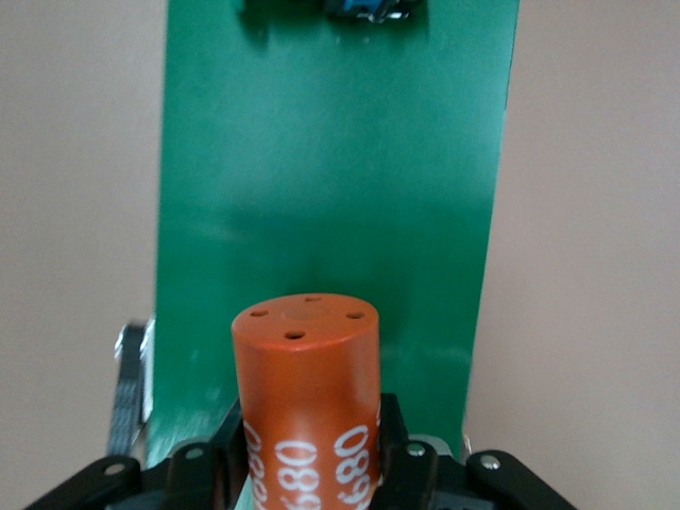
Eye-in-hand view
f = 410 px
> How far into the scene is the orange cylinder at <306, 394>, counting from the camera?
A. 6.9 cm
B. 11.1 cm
B
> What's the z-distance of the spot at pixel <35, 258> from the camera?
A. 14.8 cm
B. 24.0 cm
B
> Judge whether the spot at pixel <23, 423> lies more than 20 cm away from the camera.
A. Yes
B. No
A
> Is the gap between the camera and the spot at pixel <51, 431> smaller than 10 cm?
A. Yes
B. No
B
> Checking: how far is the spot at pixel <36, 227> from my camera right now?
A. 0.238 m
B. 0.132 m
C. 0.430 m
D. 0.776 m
A
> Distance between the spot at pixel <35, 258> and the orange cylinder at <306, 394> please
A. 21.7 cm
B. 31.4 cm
A
